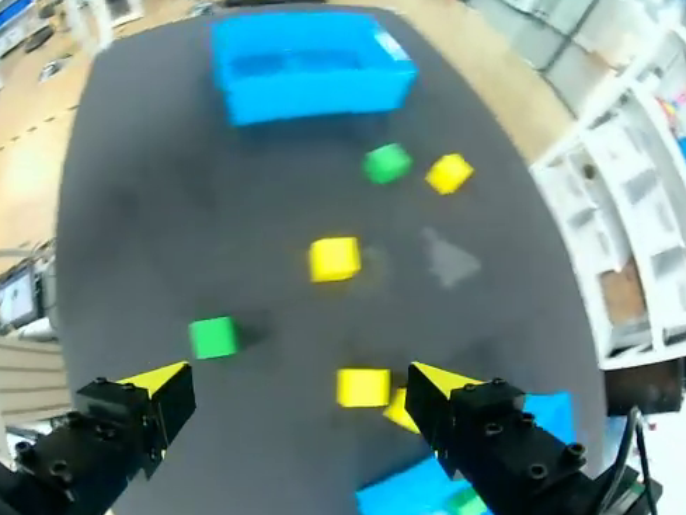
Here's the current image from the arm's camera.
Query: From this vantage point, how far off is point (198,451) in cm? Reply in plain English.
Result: Close to 19.9 centimetres.
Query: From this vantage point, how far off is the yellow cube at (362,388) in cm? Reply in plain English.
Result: Close to 21.6 centimetres.
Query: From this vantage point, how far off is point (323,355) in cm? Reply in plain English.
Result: Close to 25.0 centimetres.
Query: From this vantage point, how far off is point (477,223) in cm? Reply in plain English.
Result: Close to 32.9 centimetres.
